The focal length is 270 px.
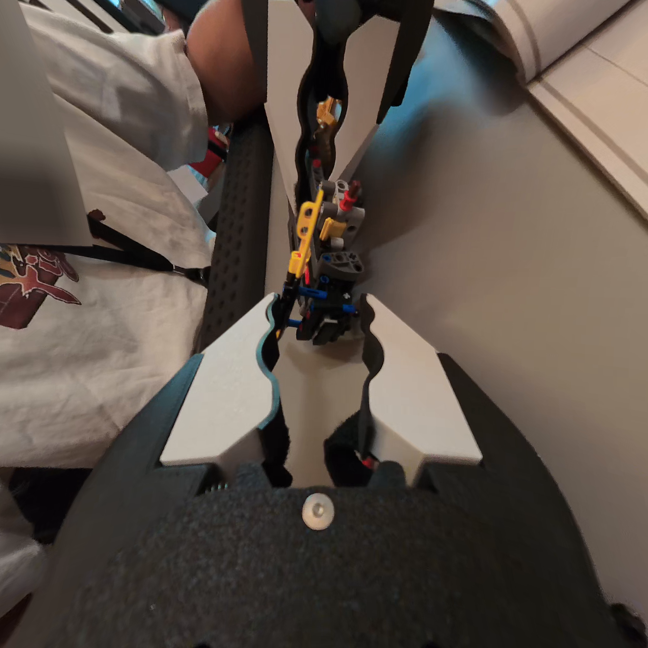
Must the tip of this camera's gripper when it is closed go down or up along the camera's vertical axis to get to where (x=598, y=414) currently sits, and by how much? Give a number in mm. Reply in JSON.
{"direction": "down", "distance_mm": 49}

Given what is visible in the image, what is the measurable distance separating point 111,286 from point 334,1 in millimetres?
312

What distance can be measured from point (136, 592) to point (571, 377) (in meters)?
0.14

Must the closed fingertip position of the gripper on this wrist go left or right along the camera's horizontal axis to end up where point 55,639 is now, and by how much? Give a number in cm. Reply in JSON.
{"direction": "left", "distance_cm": 3.6}

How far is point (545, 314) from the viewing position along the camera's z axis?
0.390 feet

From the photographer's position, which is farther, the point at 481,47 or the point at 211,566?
the point at 481,47

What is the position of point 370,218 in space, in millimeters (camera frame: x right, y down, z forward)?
(35, -80, 207)

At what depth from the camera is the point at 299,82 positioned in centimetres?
14.8

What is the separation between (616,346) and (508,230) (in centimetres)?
6.9

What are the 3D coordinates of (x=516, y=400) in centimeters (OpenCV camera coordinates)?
(8.4, 3.3, 11.8)

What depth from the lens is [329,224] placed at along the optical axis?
0.15 meters

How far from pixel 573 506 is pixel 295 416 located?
0.16 meters

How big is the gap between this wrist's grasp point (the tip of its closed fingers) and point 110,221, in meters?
0.30

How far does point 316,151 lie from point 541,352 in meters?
0.17

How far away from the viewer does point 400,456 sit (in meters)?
0.07

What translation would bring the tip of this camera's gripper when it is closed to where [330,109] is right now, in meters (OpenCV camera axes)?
(0.005, -0.133, 0.035)

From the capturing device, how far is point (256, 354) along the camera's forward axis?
9.2 centimetres

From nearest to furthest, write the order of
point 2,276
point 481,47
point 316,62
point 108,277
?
point 316,62
point 481,47
point 2,276
point 108,277

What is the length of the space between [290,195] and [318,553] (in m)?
0.18

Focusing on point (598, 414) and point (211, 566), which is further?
point (598, 414)

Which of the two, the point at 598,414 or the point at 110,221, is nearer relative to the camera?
the point at 598,414

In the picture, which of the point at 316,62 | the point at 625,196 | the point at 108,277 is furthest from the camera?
the point at 108,277

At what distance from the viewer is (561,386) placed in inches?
4.32

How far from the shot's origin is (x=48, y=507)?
305 mm

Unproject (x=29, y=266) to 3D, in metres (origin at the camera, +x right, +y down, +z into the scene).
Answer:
(-0.272, -0.053, 0.251)

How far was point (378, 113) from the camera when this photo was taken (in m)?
0.15

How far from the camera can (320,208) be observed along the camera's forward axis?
145 mm
